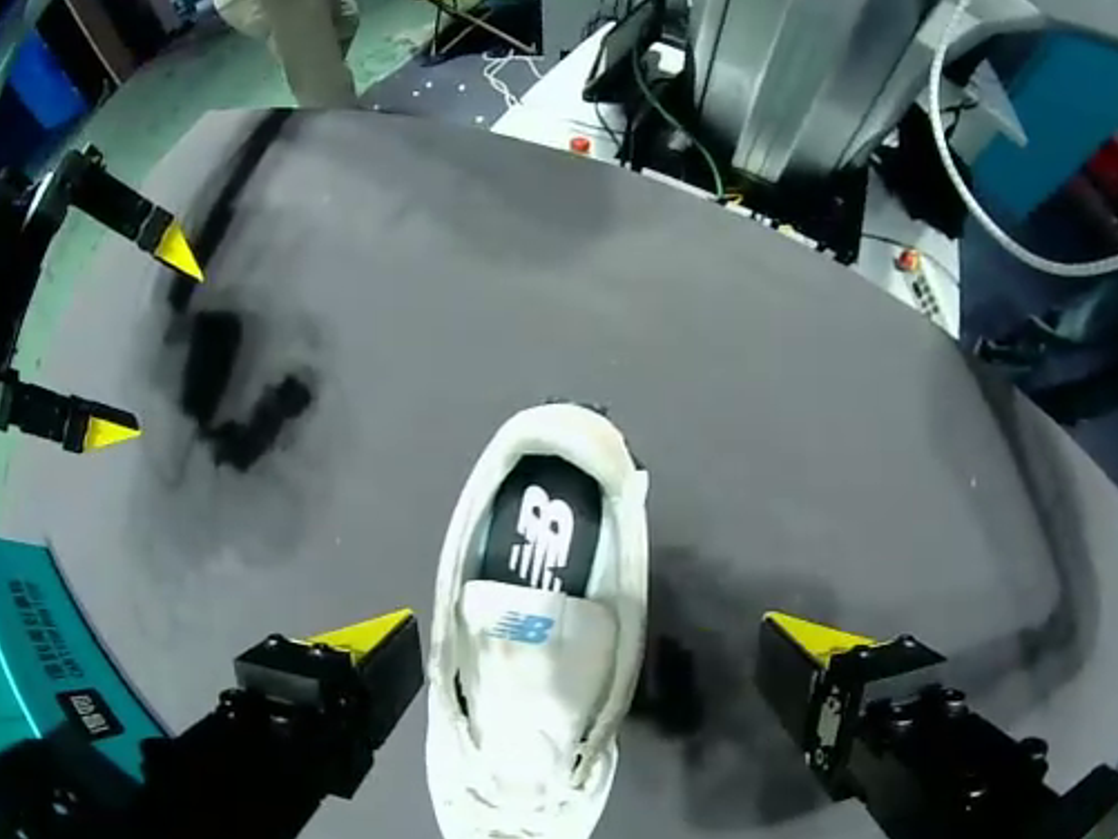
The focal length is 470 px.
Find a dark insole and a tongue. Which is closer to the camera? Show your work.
Dark insole: pixel (545, 525), depth ≈ 20.4 cm
Tongue: pixel (534, 674), depth ≈ 18.3 cm
Compare the depths: 18.3 < 20.4
Closer to the camera: tongue
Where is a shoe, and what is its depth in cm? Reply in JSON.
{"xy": [541, 592], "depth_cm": 19.2}
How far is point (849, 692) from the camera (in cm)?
6.5
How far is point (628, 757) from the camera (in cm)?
25.1
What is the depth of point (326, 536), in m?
0.269
